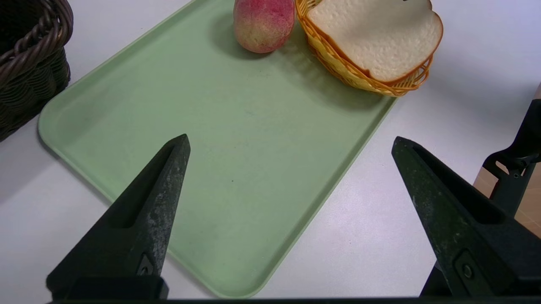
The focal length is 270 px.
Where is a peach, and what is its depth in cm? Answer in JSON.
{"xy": [263, 17], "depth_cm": 27.9}
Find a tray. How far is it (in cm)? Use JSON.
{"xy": [279, 125], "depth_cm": 31.0}
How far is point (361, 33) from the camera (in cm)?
30.6
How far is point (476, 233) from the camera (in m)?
0.073
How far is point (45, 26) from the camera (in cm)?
18.9
